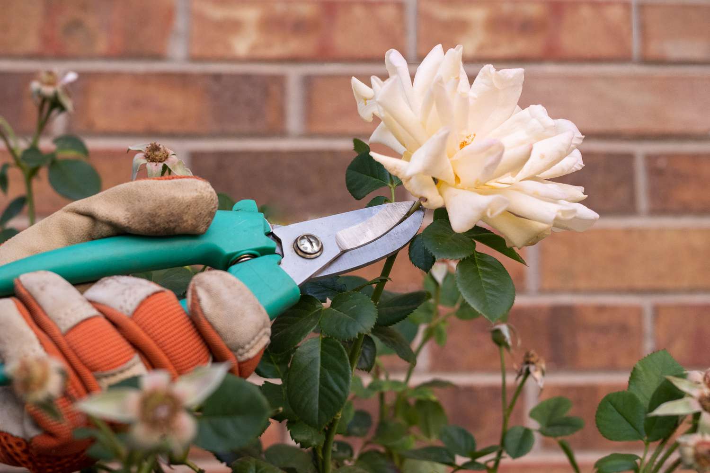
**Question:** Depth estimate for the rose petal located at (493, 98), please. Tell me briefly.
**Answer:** Depth: 0.447 m.

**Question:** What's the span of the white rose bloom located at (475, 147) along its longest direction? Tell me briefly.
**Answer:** That's around 0.126 m.

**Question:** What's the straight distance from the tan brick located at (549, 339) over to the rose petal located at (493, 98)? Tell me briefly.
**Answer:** Best guess: 0.410 m.

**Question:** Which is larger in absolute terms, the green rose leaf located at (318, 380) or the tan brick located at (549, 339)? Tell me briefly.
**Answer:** Looks like the tan brick.

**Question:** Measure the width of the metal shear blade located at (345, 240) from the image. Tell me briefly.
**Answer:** Approximately 0.027 m.

